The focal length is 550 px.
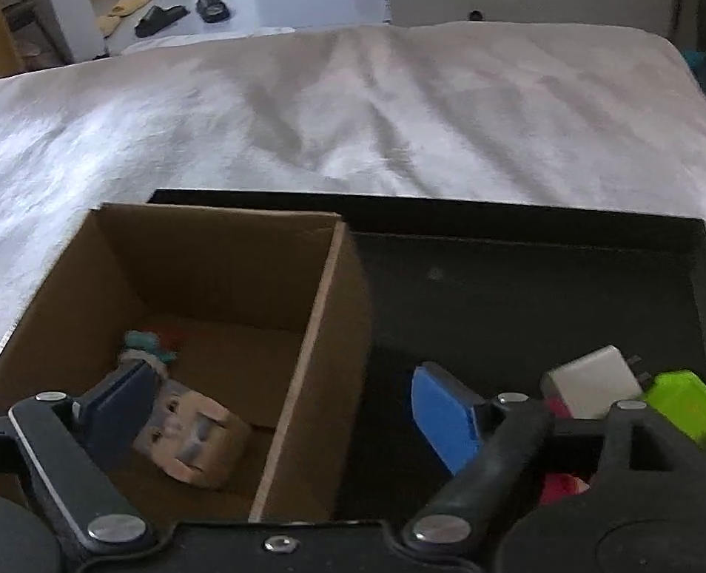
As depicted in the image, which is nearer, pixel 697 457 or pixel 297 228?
pixel 697 457

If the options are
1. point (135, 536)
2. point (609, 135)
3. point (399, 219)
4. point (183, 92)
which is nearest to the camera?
point (135, 536)

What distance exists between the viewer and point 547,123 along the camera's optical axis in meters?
0.480

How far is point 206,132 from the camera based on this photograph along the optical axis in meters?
0.528

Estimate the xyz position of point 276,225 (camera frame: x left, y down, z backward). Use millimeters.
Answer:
(39, -31, -277)

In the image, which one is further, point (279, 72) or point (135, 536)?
point (279, 72)

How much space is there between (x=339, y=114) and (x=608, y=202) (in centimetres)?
27.9

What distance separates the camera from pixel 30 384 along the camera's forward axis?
0.817 ft

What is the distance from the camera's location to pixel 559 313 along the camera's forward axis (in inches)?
13.14

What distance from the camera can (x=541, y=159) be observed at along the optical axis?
1.478ft

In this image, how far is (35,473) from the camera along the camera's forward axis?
0.065m

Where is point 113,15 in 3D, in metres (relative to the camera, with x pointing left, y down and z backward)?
(1.094, -1.256, -2.161)

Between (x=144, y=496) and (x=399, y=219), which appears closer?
(x=144, y=496)

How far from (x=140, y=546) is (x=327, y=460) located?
0.191m

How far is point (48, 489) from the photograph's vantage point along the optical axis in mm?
60

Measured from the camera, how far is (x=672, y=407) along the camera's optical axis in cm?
24.0

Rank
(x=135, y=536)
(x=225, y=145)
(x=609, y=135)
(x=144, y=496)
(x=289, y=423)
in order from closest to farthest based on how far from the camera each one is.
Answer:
(x=135, y=536) < (x=289, y=423) < (x=144, y=496) < (x=609, y=135) < (x=225, y=145)

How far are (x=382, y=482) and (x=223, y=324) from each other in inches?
5.59

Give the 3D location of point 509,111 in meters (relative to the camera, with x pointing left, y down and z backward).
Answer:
(-0.155, -0.165, -0.500)

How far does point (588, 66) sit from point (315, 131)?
31.4 cm

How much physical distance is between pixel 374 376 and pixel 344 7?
1959 mm

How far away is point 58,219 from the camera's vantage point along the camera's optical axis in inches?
17.80

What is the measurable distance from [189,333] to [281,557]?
0.980ft
